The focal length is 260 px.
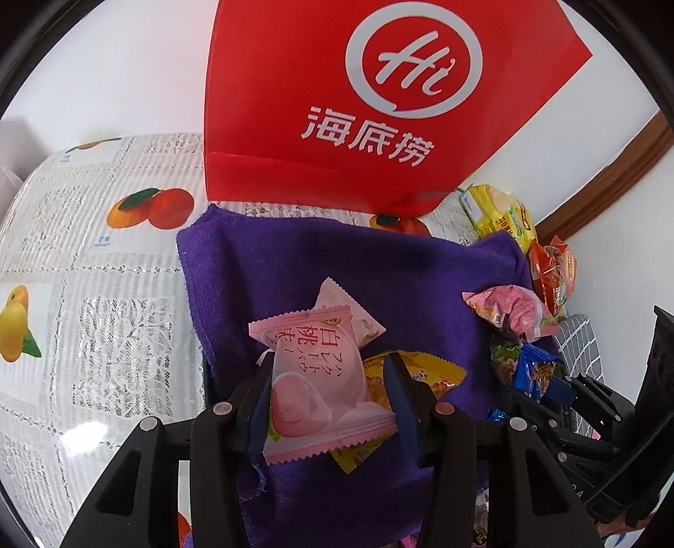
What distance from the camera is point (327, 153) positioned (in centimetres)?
16.6

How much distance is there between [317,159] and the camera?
171 mm

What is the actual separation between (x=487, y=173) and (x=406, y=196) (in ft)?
0.81

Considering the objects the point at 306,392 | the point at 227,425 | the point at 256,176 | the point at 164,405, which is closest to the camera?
the point at 227,425

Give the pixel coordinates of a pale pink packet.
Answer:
(355, 308)

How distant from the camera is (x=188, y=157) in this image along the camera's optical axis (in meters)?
0.21

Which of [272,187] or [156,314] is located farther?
[272,187]

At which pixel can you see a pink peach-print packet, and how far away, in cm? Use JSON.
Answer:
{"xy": [320, 392], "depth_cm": 9.8}

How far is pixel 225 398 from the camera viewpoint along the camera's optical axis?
0.380 ft

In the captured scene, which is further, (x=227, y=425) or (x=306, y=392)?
(x=306, y=392)

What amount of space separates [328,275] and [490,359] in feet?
0.60

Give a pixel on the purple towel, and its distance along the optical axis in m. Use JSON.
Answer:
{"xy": [337, 261], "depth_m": 0.185}

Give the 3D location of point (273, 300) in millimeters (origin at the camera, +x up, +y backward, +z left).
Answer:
(-5, -168, 39)

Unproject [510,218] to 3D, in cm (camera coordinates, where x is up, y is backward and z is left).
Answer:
(9.9, -27.8, -23.8)

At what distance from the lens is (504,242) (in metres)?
0.26

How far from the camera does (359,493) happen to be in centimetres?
13.2

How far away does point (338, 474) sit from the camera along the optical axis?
0.14 metres

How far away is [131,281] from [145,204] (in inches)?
3.00

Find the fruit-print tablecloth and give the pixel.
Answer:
(105, 295)

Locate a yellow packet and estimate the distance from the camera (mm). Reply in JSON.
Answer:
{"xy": [421, 373], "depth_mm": 126}

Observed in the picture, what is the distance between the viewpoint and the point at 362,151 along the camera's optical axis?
0.17m

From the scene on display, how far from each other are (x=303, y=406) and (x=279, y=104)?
162mm
